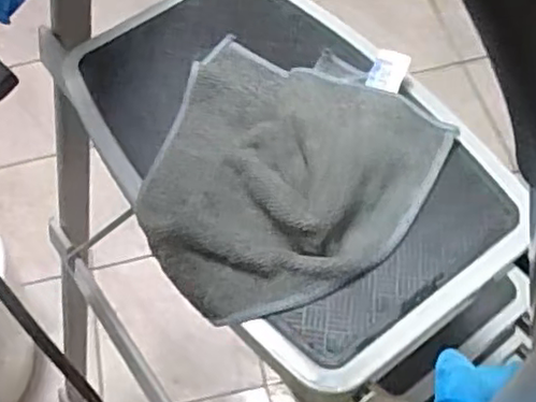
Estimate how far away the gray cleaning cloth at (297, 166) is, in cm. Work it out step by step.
Endpoints: (344, 71), (215, 326)
Real size: about 16.6 cm
Size in the image = sqrt((344 - 215)^2 + (326 - 71)^2) = 286 px
Focal length: about 690 px
Distance from the camera = focal length * real size / size in the image = 690 * 16.6 / 286 = 40.0 cm
